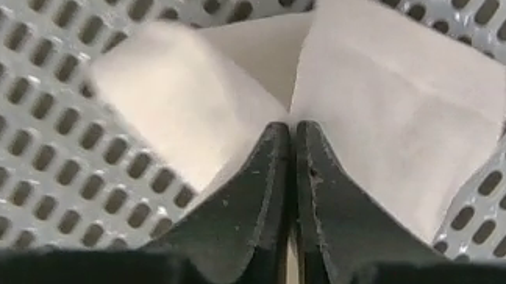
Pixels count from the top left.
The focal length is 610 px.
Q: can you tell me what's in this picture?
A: a dark two-fingered gripper is at a piece of white cloth-like material lying on a light grey surface full of slotted holes.
Q: Does the end effector have to travel left to line up with the point at (x=413, y=111)?
A: no
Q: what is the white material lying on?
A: a light grey perforated surface
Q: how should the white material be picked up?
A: pinch a fold of it gently between the fingers and lift slowly so it doesn't snag.
